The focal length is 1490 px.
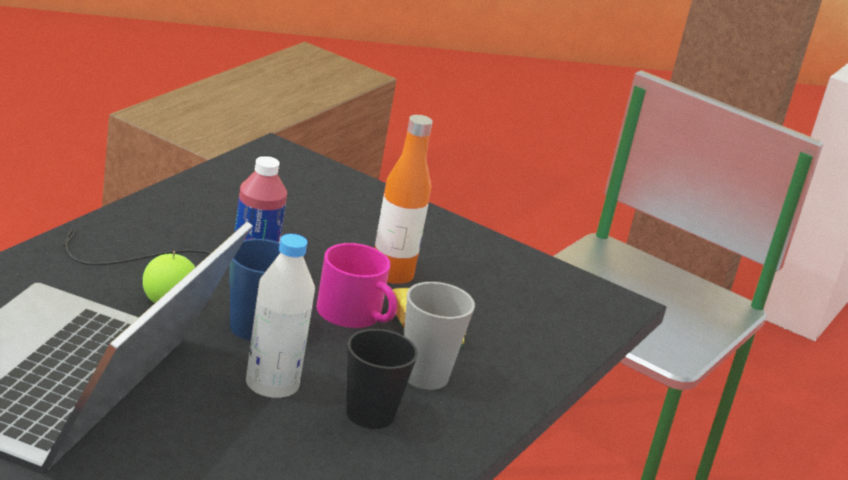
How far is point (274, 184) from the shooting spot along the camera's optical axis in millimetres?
1957

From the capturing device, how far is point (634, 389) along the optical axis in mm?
3632

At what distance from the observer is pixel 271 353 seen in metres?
1.702

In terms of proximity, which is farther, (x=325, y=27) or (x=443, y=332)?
(x=325, y=27)

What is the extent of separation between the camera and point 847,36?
572.9 cm

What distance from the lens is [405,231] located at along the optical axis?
1.974m

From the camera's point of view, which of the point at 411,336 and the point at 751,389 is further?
the point at 751,389

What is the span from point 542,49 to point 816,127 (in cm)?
186.7

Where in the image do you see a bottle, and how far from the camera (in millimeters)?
[281, 322], 1682 millimeters

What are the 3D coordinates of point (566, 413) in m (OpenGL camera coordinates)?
(0.335, -0.407, -3.489)

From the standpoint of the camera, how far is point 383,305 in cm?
195.6

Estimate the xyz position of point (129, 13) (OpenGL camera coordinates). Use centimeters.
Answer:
(-102.6, 78.9, -517.8)

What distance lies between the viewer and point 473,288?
2.037 m

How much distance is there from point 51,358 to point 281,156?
0.683m

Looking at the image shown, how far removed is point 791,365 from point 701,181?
0.951 m

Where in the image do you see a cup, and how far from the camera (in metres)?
(375, 382), 1.668 metres

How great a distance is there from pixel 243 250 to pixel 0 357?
0.319 meters

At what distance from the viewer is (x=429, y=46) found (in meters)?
5.441

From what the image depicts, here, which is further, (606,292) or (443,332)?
(606,292)
